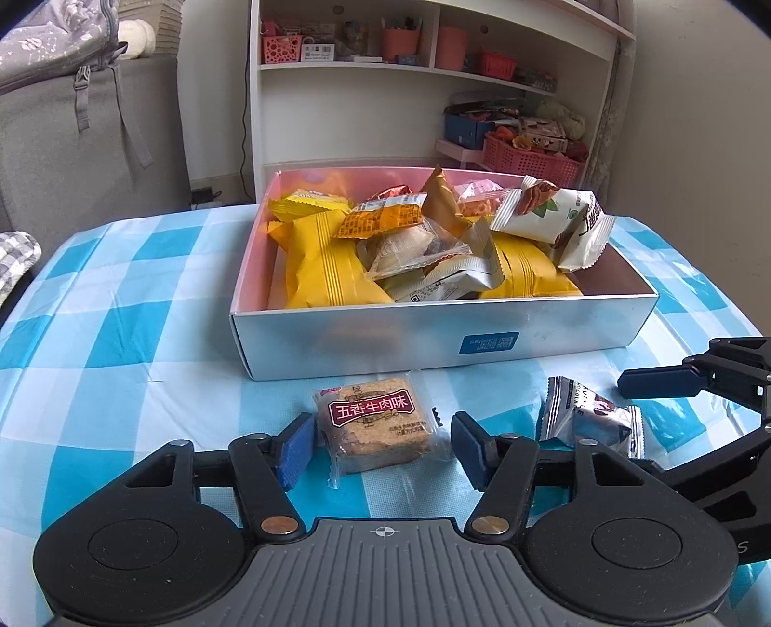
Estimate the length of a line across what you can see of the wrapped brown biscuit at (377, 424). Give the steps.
Actual span ≈ 4.4 cm
Endpoints: (325, 440), (426, 411)
Span in the image = √((426 − 325)² + (440 − 411)²) = 105 px
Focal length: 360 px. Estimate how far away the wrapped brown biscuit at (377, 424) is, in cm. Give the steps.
Distance from the camera = focal length × actual span / span in the image = 360 × 4.4 / 105 = 15.1 cm
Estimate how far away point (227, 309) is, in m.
0.211
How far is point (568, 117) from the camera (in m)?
0.851
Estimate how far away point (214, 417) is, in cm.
15.7
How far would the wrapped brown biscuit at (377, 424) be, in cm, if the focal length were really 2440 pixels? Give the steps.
Distance from the camera = focal length × actual span / span in the image = 2440 × 4.4 / 105 = 102.2 cm
